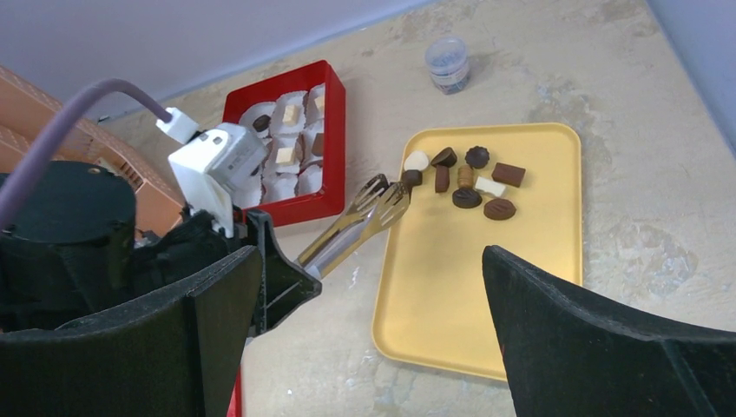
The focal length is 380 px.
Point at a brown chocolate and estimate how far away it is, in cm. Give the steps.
Pixel: (507, 174)
Edge pixels: (493, 170), (522, 178)
Apparent size = √((522 − 493)² + (178 − 170)²) = 30 px
Actual size ≈ 3.5 cm
Distance from the camera = focal length × actual size ÷ apparent size = 380 × 3.5 ÷ 30 = 44.3 cm
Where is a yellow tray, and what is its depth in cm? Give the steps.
Pixel: (433, 323)
Edge pixels: (463, 372), (510, 125)
Apparent size = √((510 − 463)² + (372 − 125)²) = 251 px
Actual size ≈ 30.8 cm
Distance from the camera = focal length × actual size ÷ apparent size = 380 × 30.8 ÷ 251 = 46.6 cm
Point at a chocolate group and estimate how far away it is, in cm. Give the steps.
Pixel: (466, 197)
Edge pixels: (452, 198), (482, 198)
Apparent size = 482 − 452 = 30 px
Actual size ≈ 3.5 cm
Distance from the camera = focal length × actual size ÷ apparent size = 380 × 3.5 ÷ 30 = 44.3 cm
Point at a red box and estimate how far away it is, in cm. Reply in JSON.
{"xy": [320, 204], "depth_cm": 51.1}
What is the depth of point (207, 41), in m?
0.75
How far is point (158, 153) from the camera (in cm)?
76.4
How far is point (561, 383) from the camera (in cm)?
8.8
